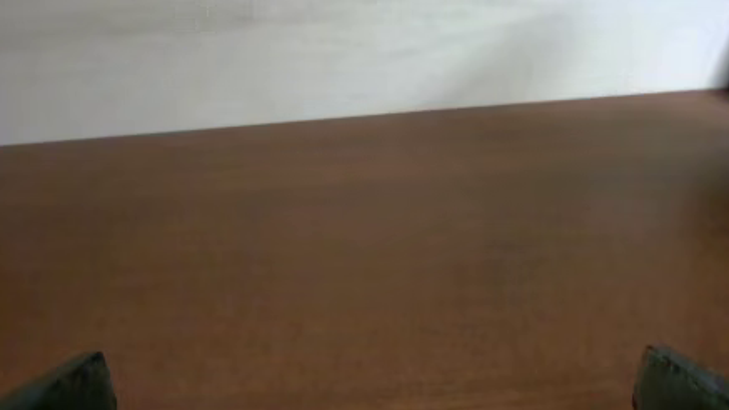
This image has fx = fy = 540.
depth of the surface at 546,315 - 337 mm
the surface at 22,264 range from camera - 452 mm
the surface at 124,404 range from camera - 318 mm
the surface at 698,32 range from camera - 563 mm
the surface at 179,154 depth - 597 mm
camera range to the surface at 132,249 - 453 mm
distance from camera to the surface at 541,302 - 348 mm
